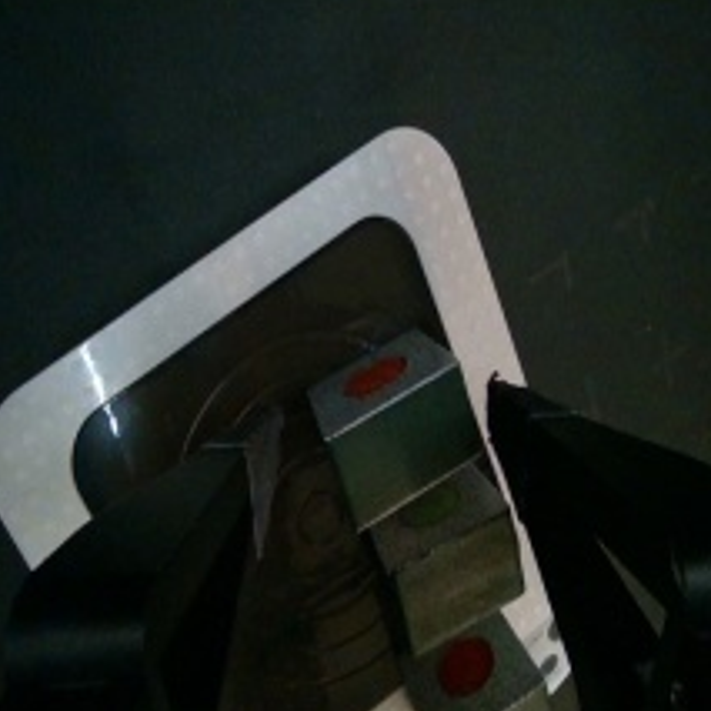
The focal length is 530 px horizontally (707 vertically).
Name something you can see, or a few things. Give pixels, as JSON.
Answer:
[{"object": "stove", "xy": [245, 288]}]

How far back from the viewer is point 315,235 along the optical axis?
16.5cm

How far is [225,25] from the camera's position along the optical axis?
0.526ft

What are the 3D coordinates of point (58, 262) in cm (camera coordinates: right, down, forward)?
(-9.1, -2.1, 16.1)

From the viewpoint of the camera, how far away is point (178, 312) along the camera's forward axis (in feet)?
0.525

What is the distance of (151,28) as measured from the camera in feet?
0.513

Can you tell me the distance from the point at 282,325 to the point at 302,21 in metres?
0.073

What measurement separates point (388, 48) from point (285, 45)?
34mm

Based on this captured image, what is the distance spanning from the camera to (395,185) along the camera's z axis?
168 millimetres

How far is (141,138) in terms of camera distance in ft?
0.527

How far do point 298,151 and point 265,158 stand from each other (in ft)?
0.036

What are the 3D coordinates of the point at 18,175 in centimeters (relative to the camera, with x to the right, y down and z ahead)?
(-10.0, -4.0, 15.6)

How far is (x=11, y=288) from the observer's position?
160 millimetres

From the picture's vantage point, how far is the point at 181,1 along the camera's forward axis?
0.157 metres

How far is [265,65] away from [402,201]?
0.054m
